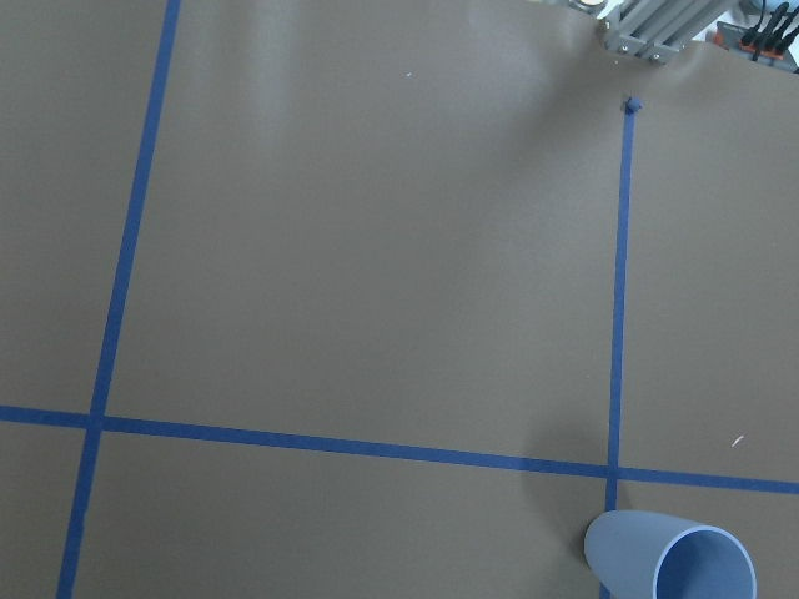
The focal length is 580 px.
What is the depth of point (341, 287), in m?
0.451
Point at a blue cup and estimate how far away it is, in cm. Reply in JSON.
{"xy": [644, 554], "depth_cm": 38.3}
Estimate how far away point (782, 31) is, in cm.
63.7
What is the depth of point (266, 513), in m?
0.418
